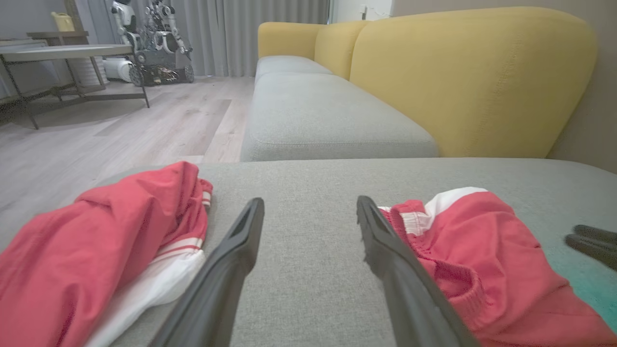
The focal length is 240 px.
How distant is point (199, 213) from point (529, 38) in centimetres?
76.0

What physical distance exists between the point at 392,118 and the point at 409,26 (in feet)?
1.569

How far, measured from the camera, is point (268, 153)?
0.593 meters

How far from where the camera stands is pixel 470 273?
165mm

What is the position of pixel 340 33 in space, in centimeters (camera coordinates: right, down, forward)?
(22.7, -110.0, 168.4)

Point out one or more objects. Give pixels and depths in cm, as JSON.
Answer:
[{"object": "metal-legged table", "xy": [67, 53], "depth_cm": 132.1}, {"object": "yellow-backed sofa", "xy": [462, 77], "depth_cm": 63.7}, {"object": "garment", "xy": [462, 241], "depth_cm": 20.4}]

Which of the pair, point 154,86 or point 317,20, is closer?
point 154,86

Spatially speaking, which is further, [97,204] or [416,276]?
[97,204]

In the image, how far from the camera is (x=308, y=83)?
3.640ft

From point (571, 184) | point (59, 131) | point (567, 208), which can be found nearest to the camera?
point (567, 208)

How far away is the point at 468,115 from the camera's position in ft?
2.063

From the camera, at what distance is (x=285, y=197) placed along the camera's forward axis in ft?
1.041

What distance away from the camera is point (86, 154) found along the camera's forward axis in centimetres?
117.4

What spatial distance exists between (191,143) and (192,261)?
1.318m

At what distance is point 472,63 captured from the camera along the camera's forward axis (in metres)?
0.606

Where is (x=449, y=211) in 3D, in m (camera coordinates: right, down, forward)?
(0.140, 0.027, 0.233)

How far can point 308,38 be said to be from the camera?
2498 millimetres

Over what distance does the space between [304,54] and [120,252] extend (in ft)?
9.296
